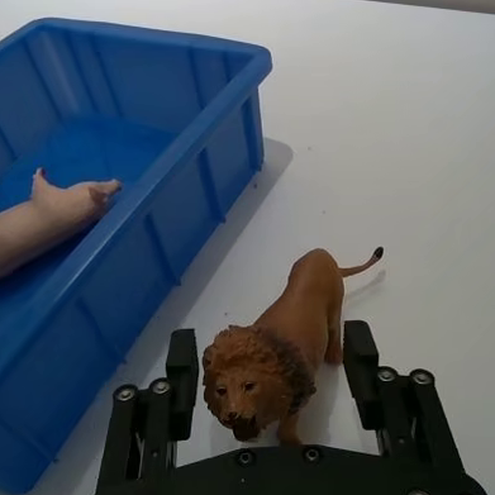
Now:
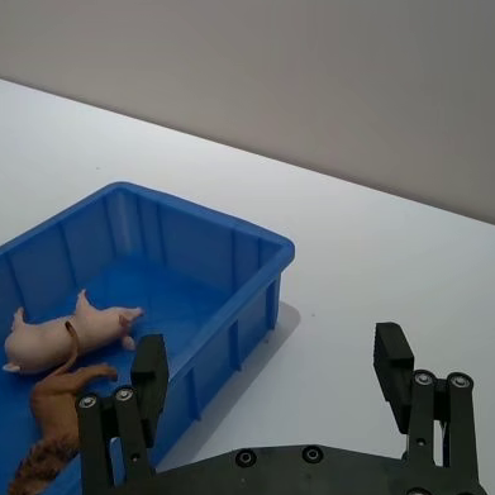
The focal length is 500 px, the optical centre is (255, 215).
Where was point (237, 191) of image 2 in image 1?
[202, 28]
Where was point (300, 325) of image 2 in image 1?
[293, 162]
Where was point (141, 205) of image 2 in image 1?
[74, 45]
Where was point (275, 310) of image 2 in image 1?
[259, 147]
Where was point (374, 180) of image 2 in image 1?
out of view
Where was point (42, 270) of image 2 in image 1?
out of view
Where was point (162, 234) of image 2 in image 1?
[108, 79]
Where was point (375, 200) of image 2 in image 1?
[370, 11]
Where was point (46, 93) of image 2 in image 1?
out of view
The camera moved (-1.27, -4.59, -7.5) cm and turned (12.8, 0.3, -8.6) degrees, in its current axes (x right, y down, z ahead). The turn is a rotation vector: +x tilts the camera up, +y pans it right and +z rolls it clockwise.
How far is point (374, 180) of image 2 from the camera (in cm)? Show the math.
Same point in image 1: out of view, so can't triangulate
Depth by eye ≈ 56.6 cm
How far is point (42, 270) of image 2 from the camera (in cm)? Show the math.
Same point in image 1: out of view, so can't triangulate
Depth by eye ≈ 37.7 cm
